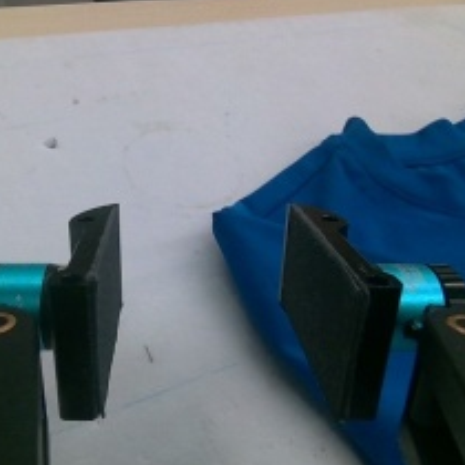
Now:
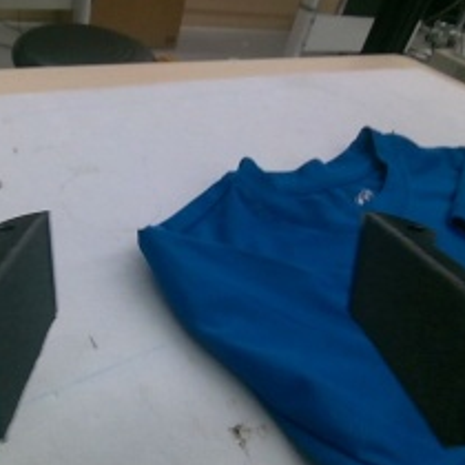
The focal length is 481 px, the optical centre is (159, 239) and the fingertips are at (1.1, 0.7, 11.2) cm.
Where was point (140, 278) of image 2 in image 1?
[211, 272]
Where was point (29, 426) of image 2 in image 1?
[65, 461]
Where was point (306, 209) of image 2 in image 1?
[429, 186]
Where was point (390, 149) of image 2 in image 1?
out of view
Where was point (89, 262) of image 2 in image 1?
[152, 246]
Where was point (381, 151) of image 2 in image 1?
out of view
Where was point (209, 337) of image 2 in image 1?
[290, 358]
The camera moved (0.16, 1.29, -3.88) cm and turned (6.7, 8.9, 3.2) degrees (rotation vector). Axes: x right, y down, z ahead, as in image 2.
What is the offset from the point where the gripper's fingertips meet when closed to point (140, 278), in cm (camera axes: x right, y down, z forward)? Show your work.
In image 1: (211, 272)
Lens distortion: small
Without the rotation = (211, 272) rotated by (-6.7, -8.9, -3.2) degrees = (140, 328)
Shift in y = 328 - 278 = 50 px
Pixels from centre = 328 - 239 = 89 px
Depth = (focal length * move down - pixels from centre * move ahead) / shift = (481 * 1.29 - 89 * (-3.88)) / 50 = (620.49 - (-345.32)) / 50 = 965.81 / 50 = 19.3 cm
Right of the camera = (x - centre x) * depth / focal length = (140 - 159) * 19.3 / 481 = -0.8 cm
Down from the camera = (y - centre y) * depth / focal length = (278 - 239) * 19.3 / 481 = 1.6 cm
From the fingertips = (right, down, depth) - fingertips = (-0.8, 1.6, 19.3) - (1.1, 0.7, 11.2) = (-1.9, 0.9, 8.1) cm
Would the fingertips close on that exact spot? no
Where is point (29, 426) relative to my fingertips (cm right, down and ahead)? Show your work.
In image 1: (65, 461)
Lens distortion: small
Without the rotation = (65, 461) rotated by (-6.7, -8.9, -3.2) degrees = (-9, 553)
Shift in y = 553 - 426 = 127 px
Pixels from centre = 553 - 239 = 314 px
Depth = (focal length * move down - pixels from centre * move ahead) / shift = (481 * 1.29 - 314 * (-3.88)) / 127 = (620.49 - (-1218.32)) / 127 = 1838.81 / 127 = 14.5 cm
Right of the camera = (x - centre x) * depth / focal length = (29 - 159) * 14.5 / 481 = -3.9 cm
Down from the camera = (y - centre y) * depth / focal length = (426 - 239) * 14.5 / 481 = 5.6 cm
From the fingertips = (right, down, depth) - fingertips = (-3.9, 5.6, 14.5) - (1.1, 0.7, 11.2) = (-5.0, 4.9, 3.3) cm
Would the fingertips close on that exact spot? no
